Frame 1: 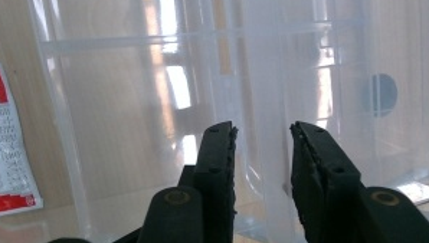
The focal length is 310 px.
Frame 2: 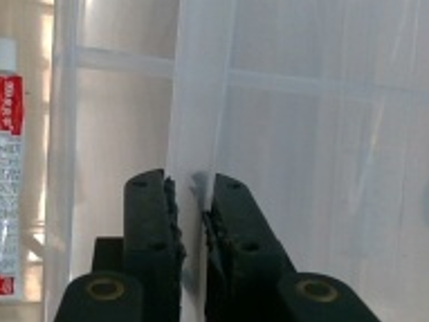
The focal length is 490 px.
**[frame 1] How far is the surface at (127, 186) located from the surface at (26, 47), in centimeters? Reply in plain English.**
They're about 13.7 cm apart.

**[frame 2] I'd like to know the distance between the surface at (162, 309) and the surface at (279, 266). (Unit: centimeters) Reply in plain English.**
Best guess: 1.9 cm.

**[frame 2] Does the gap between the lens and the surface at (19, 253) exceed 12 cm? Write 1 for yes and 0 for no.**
1

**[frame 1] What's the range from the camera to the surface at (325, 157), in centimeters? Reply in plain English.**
Looks like 8.2 cm.

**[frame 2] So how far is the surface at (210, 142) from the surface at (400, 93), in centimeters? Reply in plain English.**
I get 15.5 cm.

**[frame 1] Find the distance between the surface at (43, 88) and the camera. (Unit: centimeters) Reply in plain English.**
25.8 cm, roughly.

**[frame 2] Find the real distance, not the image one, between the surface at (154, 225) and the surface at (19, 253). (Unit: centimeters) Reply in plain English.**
Roughly 18.0 cm in a straight line.

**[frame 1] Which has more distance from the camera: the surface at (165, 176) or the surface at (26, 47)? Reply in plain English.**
The surface at (165, 176) is the more distant one.

